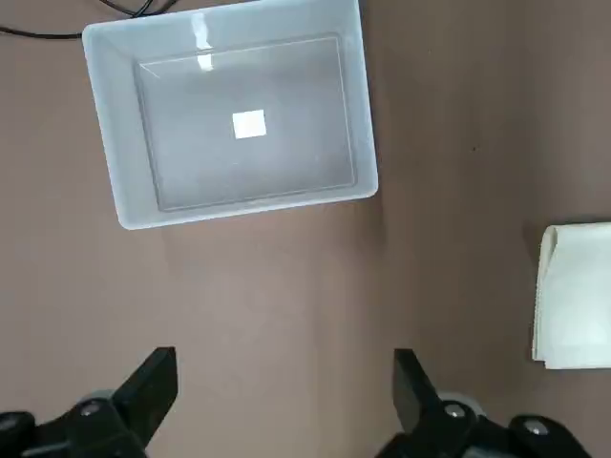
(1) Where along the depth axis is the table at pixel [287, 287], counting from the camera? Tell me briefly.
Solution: Approximately 56.4 cm.
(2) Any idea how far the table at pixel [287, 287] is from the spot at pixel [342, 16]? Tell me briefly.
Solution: Estimated: 38.1 cm.
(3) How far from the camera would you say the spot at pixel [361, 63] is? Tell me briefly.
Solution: I'd estimate 42.8 cm.
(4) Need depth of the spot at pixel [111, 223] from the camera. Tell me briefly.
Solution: I'd say 55.1 cm.
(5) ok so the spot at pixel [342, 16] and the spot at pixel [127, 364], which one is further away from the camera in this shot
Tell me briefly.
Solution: the spot at pixel [127, 364]
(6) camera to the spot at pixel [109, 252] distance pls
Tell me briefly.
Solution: The camera is 55.6 cm from the spot at pixel [109, 252].
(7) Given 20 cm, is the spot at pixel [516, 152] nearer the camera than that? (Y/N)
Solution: N
